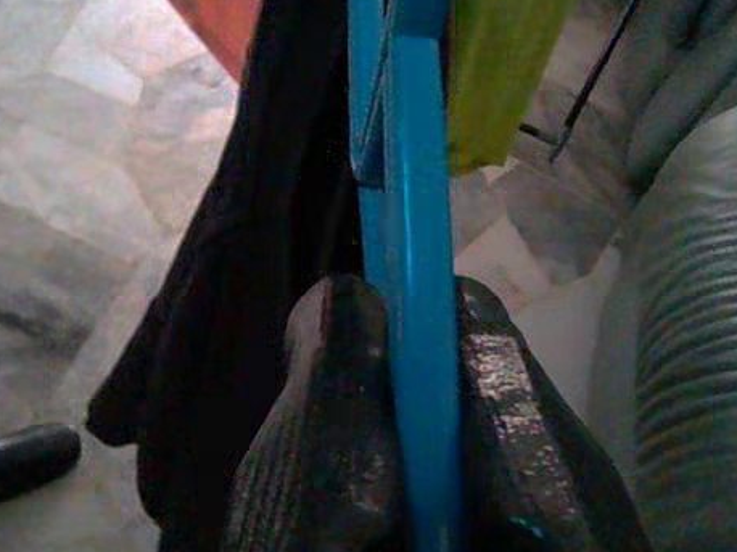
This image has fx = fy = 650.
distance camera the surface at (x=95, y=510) Roughly 70 centimetres
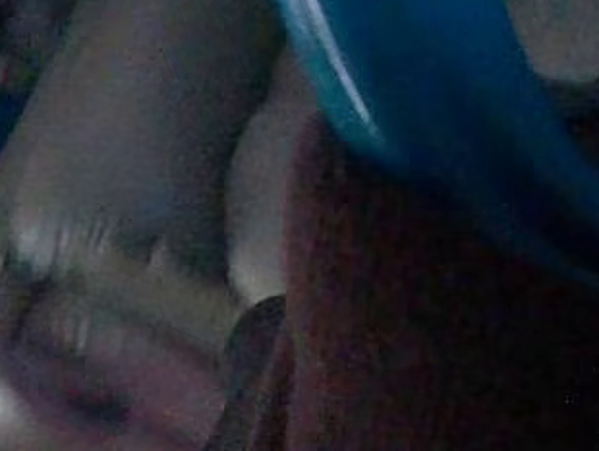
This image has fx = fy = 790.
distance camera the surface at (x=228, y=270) Roughly 71 centimetres
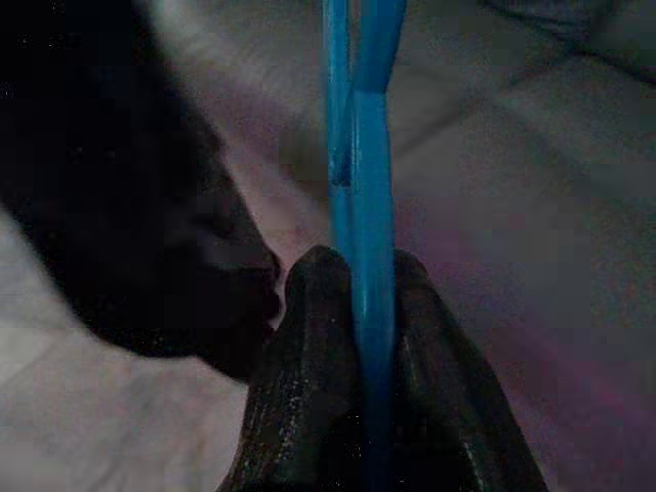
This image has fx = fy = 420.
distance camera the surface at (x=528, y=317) Roughly 39 centimetres
